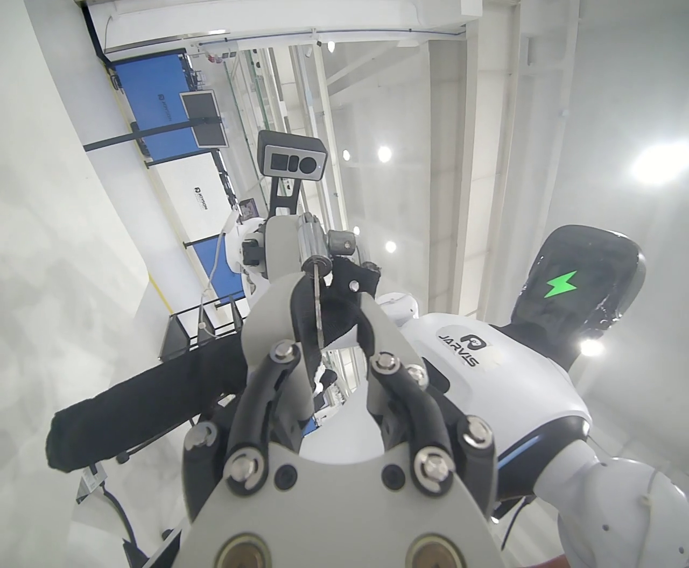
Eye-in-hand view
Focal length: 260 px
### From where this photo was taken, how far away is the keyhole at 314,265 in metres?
0.167 metres or so.

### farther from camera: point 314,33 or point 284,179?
It would be point 314,33.

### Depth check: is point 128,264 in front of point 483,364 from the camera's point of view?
No

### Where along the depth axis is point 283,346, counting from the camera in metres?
It's roughly 0.089 metres from the lens.

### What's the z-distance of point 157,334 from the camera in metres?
Point 157,334 sits about 2.419 metres away.

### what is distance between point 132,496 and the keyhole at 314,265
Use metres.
Estimated: 1.961 metres.

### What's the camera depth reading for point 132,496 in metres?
About 1.301 metres.

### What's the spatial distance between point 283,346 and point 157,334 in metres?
Roughly 2.939 metres in a straight line.

